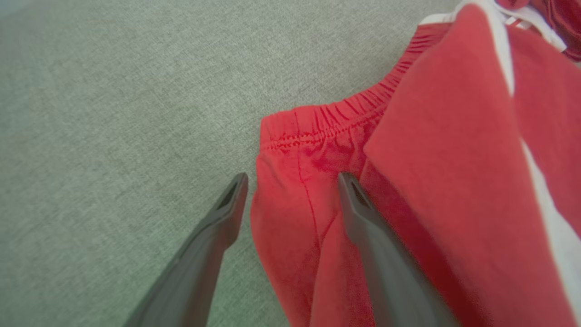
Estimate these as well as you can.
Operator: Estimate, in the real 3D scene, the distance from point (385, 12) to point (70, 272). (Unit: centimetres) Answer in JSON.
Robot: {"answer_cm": 24.7}
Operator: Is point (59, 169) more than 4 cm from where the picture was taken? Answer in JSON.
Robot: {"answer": true}
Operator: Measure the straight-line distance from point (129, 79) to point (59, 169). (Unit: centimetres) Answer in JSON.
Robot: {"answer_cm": 5.9}
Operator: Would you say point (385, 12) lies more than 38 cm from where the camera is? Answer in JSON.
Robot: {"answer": false}
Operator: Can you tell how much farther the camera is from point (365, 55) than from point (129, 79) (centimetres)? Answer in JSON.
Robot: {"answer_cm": 2.6}
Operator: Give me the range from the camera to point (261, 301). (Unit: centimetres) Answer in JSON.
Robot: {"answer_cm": 10.2}
